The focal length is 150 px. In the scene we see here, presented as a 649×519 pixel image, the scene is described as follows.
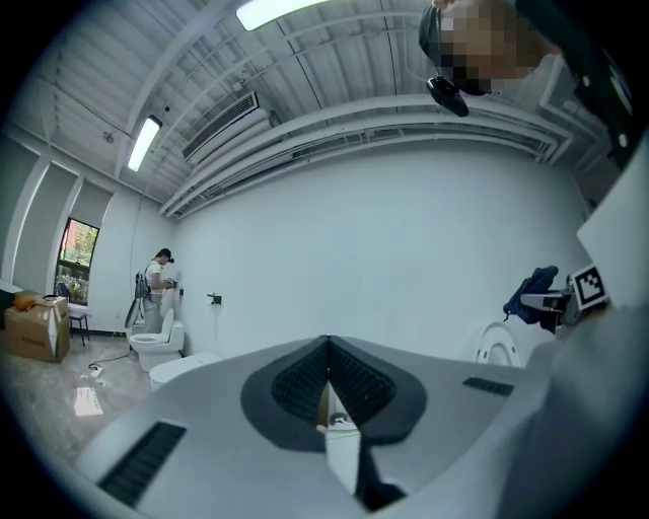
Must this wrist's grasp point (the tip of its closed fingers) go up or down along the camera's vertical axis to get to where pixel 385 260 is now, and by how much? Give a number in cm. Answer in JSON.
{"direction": "up", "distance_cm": 5.1}

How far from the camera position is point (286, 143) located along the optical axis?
1.187m

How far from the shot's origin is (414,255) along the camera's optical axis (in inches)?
37.04

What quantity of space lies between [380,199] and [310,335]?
116.9 centimetres

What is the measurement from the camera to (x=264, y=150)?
127.1 cm

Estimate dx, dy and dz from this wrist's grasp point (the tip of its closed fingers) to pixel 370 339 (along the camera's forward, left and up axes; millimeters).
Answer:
(803, -295, -467)

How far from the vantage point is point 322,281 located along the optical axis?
1122 mm

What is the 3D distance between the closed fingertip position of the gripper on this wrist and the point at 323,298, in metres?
1.005

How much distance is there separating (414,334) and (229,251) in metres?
1.901

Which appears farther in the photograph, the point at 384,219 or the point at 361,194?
the point at 361,194

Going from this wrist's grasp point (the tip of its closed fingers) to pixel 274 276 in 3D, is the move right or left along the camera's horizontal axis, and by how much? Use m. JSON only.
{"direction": "left", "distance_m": 0.442}

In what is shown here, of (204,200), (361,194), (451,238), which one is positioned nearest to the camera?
(451,238)

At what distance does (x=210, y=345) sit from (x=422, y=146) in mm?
3074

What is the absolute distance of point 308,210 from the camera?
1.327m

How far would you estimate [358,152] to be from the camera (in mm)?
1302

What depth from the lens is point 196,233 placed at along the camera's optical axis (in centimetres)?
204.7

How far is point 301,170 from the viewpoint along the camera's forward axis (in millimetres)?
1490

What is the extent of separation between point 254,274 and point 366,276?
1.021 m

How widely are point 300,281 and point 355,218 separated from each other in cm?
65.2

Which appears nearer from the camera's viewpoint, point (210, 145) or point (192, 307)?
point (210, 145)

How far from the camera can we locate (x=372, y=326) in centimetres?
92.9

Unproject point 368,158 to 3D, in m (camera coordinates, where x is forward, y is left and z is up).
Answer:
(1.248, -0.413, 0.944)

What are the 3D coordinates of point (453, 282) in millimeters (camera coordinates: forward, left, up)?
(808, -833, -146)

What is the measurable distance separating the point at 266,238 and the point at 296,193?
0.541 meters

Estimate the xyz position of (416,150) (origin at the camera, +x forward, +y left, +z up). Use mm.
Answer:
(1100, -841, 1000)

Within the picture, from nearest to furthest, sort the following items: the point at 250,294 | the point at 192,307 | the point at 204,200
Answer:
the point at 250,294 < the point at 192,307 < the point at 204,200
